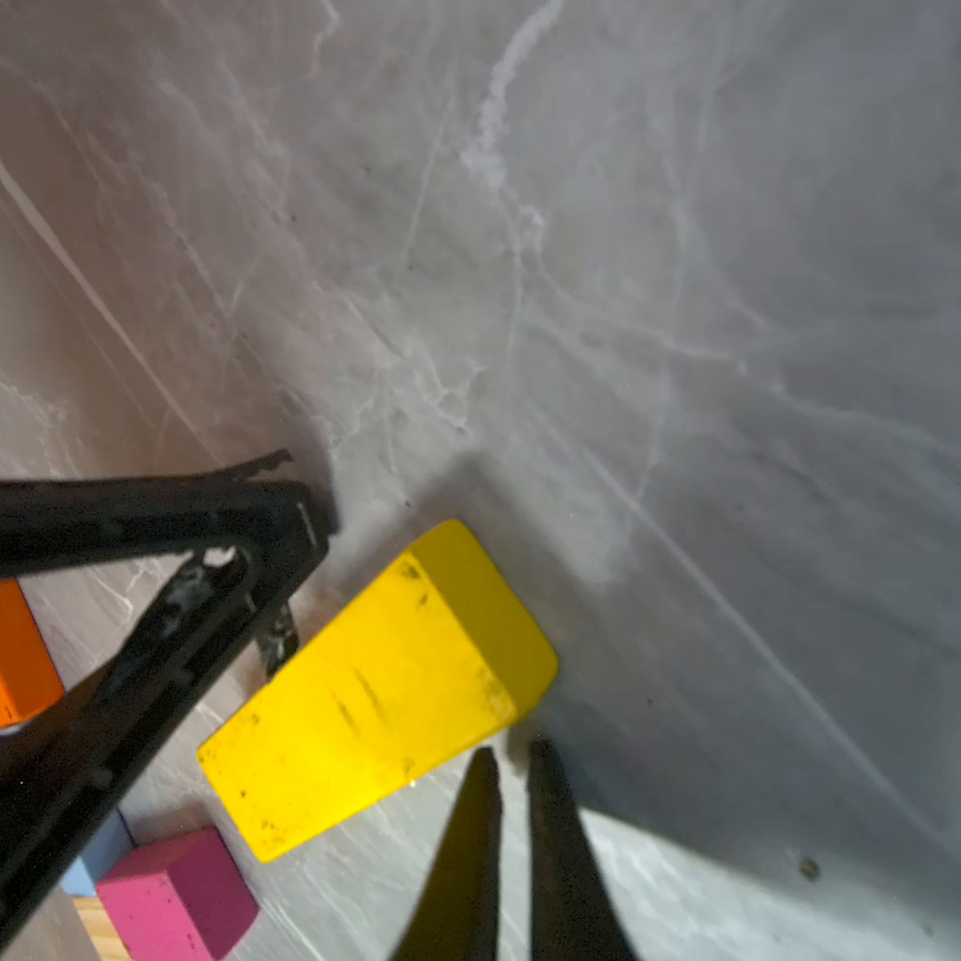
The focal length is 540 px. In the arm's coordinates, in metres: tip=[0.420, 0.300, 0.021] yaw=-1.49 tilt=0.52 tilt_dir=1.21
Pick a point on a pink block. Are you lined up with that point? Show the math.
Pink block: at (176, 898)
Going straight down, the gripper lands at: (519, 776)
Gap right in the image ≈ -0.100 m
Gap up in the image ≈ -0.072 m
Image right, in the arm's axes = (cos(yaw), sin(yaw)) = (cos(-1.49), sin(-1.49)) = (0.081, -0.997)
Image up, in the arm's axes = (-sin(yaw), cos(yaw)) = (0.997, 0.081)
Move = gap right × image right + gap up × image up = -0.100 × (0.081, -0.997) + (-0.072) × (0.997, 0.081) = (-0.080, 0.094) m
Goal = tip + move = (0.420, 0.300) + (-0.080, 0.094) = (0.340, 0.394) m
Distance to move = √((-0.080)² + 0.094²) = 0.123 m
Lined up (within 0.02 m)? 0.123 ≥ 0.02, so no
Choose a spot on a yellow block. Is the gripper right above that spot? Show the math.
Yellow block: at (432, 665)
Going straight down, the gripper lands at: (519, 776)
Gap right in the image ≈ -0.009 m
Gap up in the image ≈ 0.025 m
Image right, in the arm's axes = (cos(yaw), sin(yaw)) = (cos(-1.49), sin(-1.49)) = (0.081, -0.997)
Image up, in the arm's axes = (-sin(yaw), cos(yaw)) = (0.997, 0.081)
Move = gap right × image right + gap up × image up = -0.009 × (0.081, -0.997) + 0.025 × (0.997, 0.081) = (0.024, 0.011) m
Goal = tip + move = (0.420, 0.300) + (0.024, 0.011) = (0.444, 0.311) m
Distance to move = √(0.024² + 0.011²) = 0.026 m
Lined up (within 0.02 m)? 0.026 ≥ 0.02, so no
